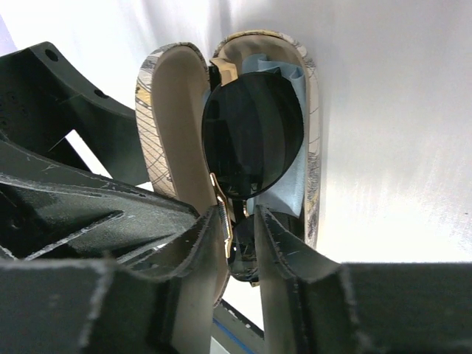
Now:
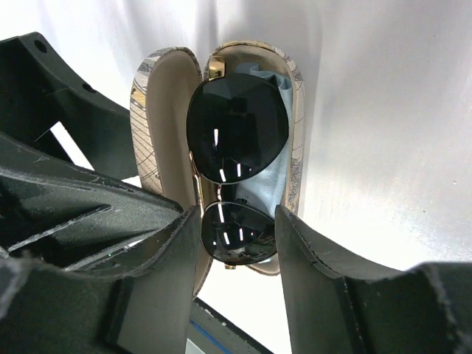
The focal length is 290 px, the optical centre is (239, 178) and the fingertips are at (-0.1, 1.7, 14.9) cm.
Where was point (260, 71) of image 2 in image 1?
[269, 62]
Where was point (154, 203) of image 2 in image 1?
[167, 208]
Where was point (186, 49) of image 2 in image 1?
[190, 45]
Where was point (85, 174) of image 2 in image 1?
[95, 180]
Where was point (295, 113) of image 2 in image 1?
[309, 103]
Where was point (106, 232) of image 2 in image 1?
[121, 239]
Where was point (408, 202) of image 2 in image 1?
[447, 203]
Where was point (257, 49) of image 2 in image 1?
[265, 38]
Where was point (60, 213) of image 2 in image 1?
[73, 221]
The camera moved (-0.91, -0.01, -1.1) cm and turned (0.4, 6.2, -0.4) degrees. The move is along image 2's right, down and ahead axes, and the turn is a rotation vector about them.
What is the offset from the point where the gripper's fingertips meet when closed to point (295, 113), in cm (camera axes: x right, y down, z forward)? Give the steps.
In image 1: (309, 103)
Lens distortion: small
Corrected for the turn = (309, 103) rotated by (-0.4, -6.2, 0.4) degrees = (277, 107)
Shift in x = 277 - 295 = -18 px
Pixels from centre = 277 - 239 = 38 px
Depth = (focal length * move right - pixels from centre * move ahead) / shift = (290 * (-0.91) - 38 * (-1.1)) / (-18) = (-263.9 - (-41.8)) / (-18) = -222.1 / (-18) = 12.3 cm
Right of the camera = (x - centre x) * depth / focal length = (295 - 239) * 12.3 / 290 = 2.4 cm
Down from the camera = (y - centre y) * depth / focal length = (113 - 178) * 12.3 / 290 = -2.8 cm
Offset = (right, down, depth) - fingertips = (2.4, -2.8, 12.3) - (-0.1, 1.7, 14.9) = (2.5, -4.5, -2.6) cm
If I closed now, would that point be between the fingertips? no
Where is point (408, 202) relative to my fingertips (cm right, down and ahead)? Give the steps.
In image 1: (447, 203)
Lens distortion: small
Corrected for the turn = (447, 203) rotated by (-0.4, -6.2, 0.4) degrees = (403, 205)
Shift in x = 403 - 408 = -5 px, too small to triangulate
Estimated depth: about 13.8 cm
Right of the camera: about 8.2 cm
Down from the camera: about 1.1 cm
Offset = (right, down, depth) - fingertips = (8.2, 1.1, 13.8) - (-0.1, 1.7, 14.9) = (8.3, -0.6, -1.1) cm
If I closed now, would that point be between the fingertips? no
